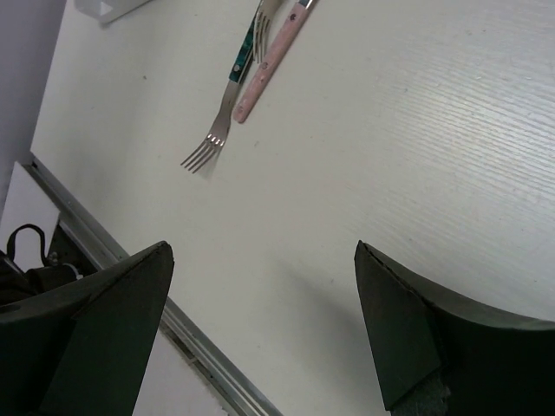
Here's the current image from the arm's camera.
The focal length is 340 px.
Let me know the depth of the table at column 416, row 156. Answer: Around 24.5 centimeters.
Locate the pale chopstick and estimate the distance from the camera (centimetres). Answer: Pale chopstick not visible.
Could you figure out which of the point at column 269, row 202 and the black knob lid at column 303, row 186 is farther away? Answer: No black knob lid visible.
